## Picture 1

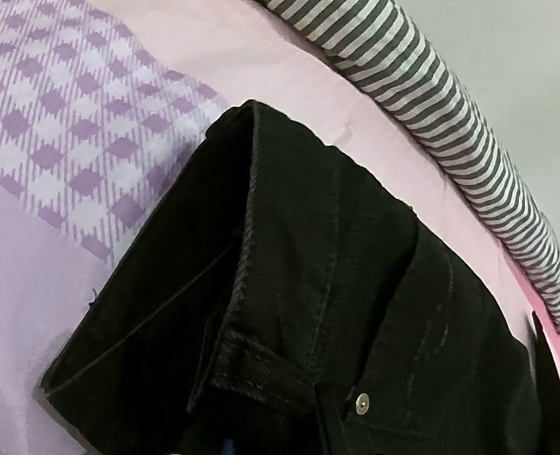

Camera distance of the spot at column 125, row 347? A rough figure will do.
0.12 m from the camera.

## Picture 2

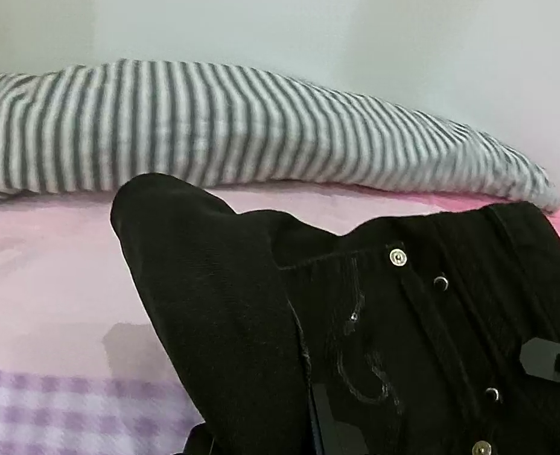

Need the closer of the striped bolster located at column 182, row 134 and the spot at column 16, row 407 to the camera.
The spot at column 16, row 407, it seems.

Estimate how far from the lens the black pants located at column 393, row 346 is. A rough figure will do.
The black pants located at column 393, row 346 sits about 0.15 m away.

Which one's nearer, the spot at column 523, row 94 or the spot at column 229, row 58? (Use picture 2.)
It looks like the spot at column 229, row 58 is nearer.

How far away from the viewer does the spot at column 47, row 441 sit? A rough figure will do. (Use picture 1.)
Roughly 0.10 m.

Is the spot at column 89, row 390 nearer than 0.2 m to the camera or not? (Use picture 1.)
Yes.

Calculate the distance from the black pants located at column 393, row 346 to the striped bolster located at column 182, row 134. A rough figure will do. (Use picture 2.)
Somewhere around 0.24 m.

